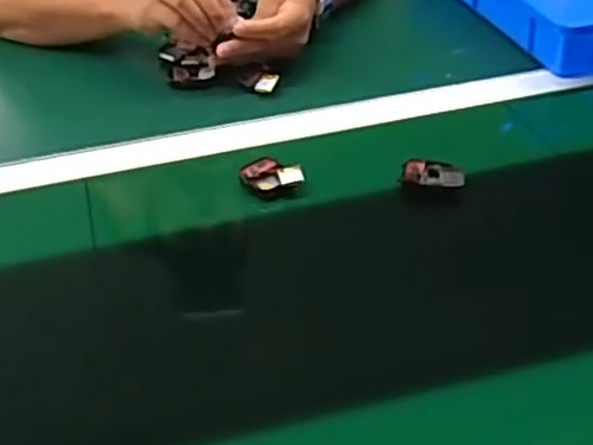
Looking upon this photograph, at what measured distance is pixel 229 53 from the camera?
0.75 metres

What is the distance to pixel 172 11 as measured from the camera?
2.392ft

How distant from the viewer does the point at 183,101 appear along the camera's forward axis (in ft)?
2.53

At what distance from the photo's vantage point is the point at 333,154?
682 millimetres

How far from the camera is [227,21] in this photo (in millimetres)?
733

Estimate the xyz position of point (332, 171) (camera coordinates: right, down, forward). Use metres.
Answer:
(0.030, -0.045, 0.662)

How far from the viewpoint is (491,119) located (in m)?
0.73

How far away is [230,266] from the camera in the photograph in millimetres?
1183

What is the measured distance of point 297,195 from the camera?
0.65 m

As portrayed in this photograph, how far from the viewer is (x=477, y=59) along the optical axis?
0.82 m
